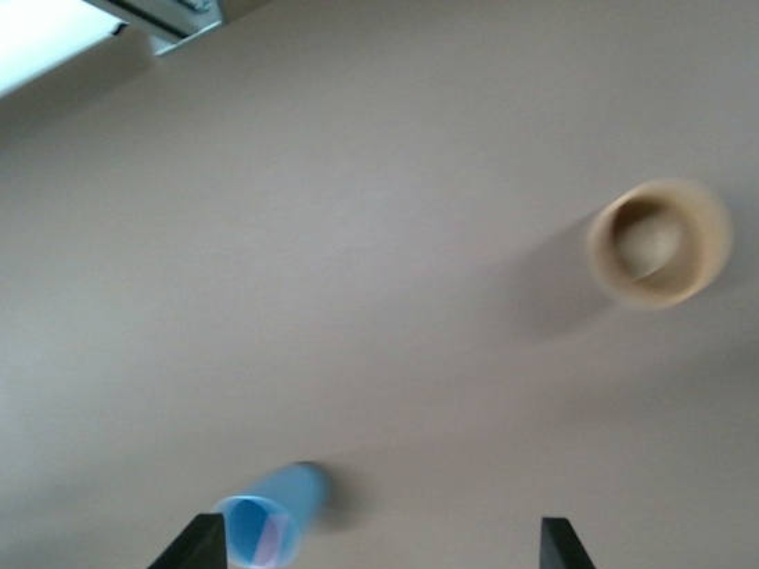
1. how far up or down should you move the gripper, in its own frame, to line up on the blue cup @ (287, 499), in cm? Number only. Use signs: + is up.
-14.7
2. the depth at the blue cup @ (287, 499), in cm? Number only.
53.5
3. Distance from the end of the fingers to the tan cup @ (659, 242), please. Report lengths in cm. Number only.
39.9
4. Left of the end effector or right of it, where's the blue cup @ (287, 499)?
left
